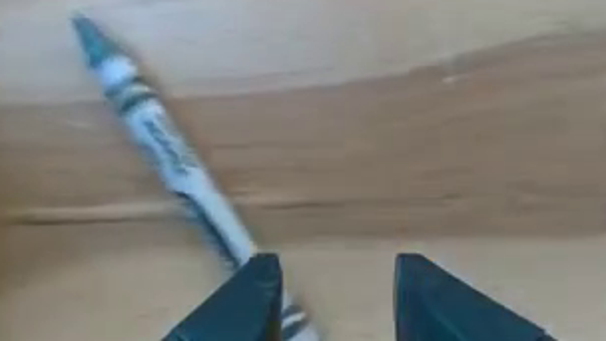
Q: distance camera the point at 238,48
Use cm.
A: 14 centimeters
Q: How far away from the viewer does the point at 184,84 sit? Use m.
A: 0.14 meters
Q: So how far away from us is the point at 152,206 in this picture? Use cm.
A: 15 centimeters
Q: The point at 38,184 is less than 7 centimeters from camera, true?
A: no
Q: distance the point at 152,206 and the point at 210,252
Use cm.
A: 2 centimeters
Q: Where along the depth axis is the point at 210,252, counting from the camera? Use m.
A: 0.15 meters
